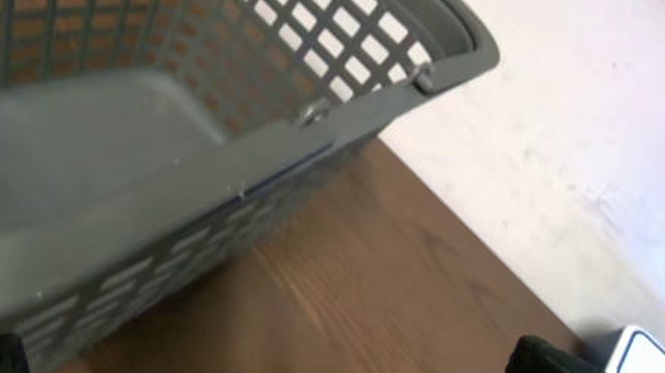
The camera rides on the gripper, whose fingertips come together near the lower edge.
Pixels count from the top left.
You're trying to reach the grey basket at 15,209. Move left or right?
left
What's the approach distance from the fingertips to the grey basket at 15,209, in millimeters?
255
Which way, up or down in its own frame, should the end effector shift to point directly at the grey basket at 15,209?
down
